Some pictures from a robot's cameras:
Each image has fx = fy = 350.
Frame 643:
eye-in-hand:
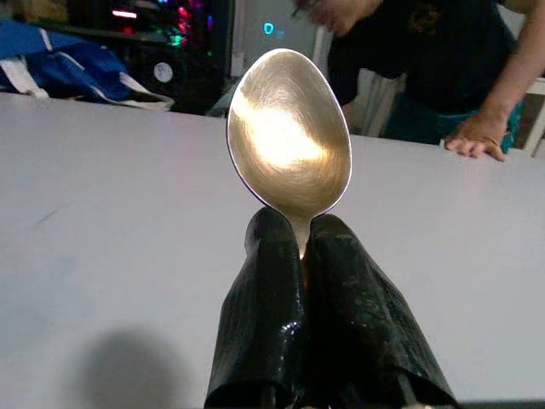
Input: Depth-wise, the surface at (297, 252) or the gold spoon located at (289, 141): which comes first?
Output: the surface at (297, 252)
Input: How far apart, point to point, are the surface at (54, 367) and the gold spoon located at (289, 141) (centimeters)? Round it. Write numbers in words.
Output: fourteen centimetres
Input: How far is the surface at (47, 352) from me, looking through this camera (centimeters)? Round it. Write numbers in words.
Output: fifteen centimetres
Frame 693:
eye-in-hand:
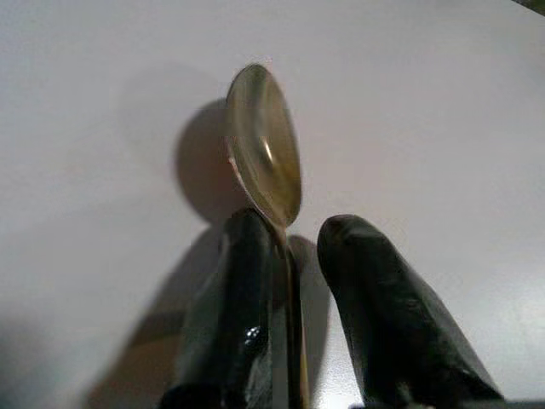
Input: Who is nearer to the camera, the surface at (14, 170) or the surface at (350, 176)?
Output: the surface at (14, 170)
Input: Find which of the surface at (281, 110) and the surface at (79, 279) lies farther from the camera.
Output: the surface at (281, 110)
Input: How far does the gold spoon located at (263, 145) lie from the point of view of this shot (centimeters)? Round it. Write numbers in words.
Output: eleven centimetres
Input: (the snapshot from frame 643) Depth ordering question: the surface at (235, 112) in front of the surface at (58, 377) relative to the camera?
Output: yes
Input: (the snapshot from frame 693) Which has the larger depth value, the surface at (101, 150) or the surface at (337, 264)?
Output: the surface at (101, 150)
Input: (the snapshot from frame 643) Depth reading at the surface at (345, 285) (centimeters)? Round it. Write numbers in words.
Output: six centimetres
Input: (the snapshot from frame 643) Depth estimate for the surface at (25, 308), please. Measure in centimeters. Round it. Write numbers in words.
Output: seventeen centimetres
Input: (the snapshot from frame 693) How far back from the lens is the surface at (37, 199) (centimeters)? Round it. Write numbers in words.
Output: nine centimetres
